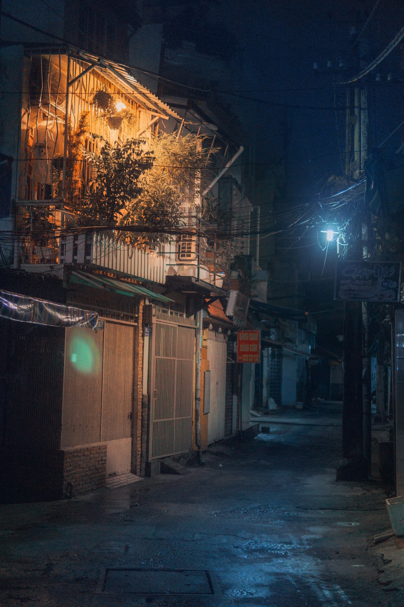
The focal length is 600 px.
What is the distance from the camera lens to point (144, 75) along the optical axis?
17.8 metres

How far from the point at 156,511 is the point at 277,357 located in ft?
99.0

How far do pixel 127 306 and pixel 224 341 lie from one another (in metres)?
8.17

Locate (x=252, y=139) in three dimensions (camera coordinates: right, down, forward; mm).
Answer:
(2623, -8564, 31078)

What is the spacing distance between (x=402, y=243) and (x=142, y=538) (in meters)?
7.68

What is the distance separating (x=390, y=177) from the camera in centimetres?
1169

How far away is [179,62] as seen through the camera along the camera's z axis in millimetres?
26406

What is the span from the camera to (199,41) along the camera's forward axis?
27531mm

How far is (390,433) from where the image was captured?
14.1 metres

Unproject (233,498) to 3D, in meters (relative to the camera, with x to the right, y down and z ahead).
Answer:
(0.65, 4.01, 12.30)

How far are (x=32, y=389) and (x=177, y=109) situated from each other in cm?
967

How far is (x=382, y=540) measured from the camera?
8.68 meters

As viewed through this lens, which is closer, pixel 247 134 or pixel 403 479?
pixel 403 479

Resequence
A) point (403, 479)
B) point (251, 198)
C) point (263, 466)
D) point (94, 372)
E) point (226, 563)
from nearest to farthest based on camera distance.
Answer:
point (226, 563) < point (403, 479) < point (94, 372) < point (263, 466) < point (251, 198)

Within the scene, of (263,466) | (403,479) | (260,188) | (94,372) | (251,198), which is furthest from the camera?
(260,188)

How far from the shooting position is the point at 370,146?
1432cm

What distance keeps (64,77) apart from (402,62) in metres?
9.48

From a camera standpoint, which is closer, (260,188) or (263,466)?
(263,466)

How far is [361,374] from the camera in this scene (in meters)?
14.7

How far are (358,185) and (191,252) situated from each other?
204 inches

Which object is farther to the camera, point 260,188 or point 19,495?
point 260,188

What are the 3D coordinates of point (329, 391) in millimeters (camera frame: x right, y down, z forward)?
(12238, 8425, 57406)

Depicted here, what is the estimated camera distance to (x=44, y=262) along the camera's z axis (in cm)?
1207
